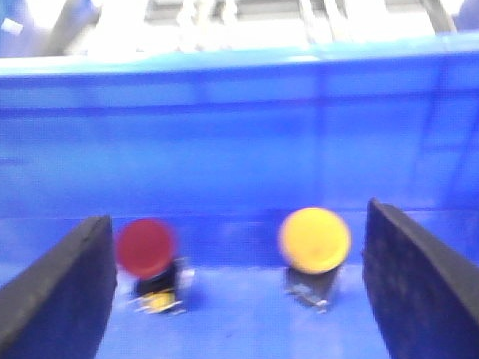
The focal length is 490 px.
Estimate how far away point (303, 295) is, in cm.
33.2
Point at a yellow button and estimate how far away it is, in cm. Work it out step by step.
Location: (315, 238)
Opposite edges: (279, 240), (350, 240)
Size in the image = 350 − 279 = 71 px
Real size ≈ 4.1 cm
Depth = focal length × real size ÷ size in the image = 490 × 4.1 ÷ 71 = 28.3 cm
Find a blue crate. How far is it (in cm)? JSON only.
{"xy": [215, 143], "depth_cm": 32.2}
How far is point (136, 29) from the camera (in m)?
0.578
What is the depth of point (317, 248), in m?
0.284
